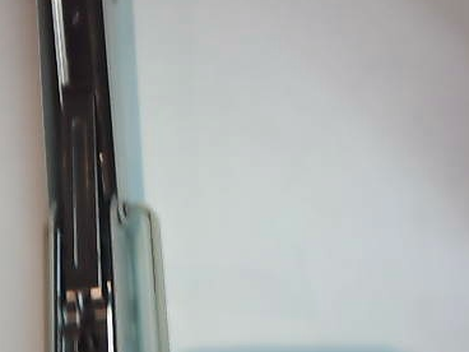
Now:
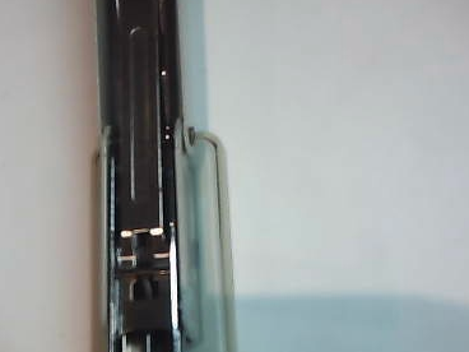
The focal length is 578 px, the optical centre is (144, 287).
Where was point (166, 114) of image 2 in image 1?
[103, 191]
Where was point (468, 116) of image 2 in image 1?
[358, 189]
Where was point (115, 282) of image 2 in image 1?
[61, 337]
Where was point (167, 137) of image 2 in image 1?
[104, 211]
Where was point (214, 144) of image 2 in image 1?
[148, 214]
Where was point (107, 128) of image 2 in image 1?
[54, 204]
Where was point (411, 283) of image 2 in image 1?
[316, 331]
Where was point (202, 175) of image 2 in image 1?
[138, 240]
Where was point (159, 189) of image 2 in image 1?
[98, 255]
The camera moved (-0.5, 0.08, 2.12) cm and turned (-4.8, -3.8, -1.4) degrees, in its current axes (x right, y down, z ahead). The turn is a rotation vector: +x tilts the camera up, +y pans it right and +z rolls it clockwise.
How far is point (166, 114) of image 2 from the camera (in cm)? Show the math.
In image 1: (103, 191)
Lens distortion: small
With the camera's turn undone = (103, 191) rotated by (4.8, 3.8, 1.4) degrees = (144, 140)
Shift in y = 140 - 114 = 26 px
Pixels from centre = 140 - 287 = -147 px
Depth = (focal length × move down - pixels from centre × move ahead) / shift = (578 × 0.08 - (-147) × 2.12) / 26 = (46.24 - (-311.64)) / 26 = 357.88 / 26 = 13.8 cm
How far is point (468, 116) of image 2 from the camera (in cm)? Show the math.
In image 1: (358, 189)
Lens distortion: small
With the camera's turn undone = (358, 189) rotated by (4.8, 3.8, 1.4) degrees = (410, 141)
Shift in x = 410 - 468 = -58 px
Pixels from centre = 410 - 144 = 266 px
Depth = (focal length × move right - pixels from centre × move ahead) / shift = (578 × (-0.5) - 266 × 2.12) / (-58) = (-289 - 563.92) / (-58) = -852.92 / (-58) = 14.7 cm
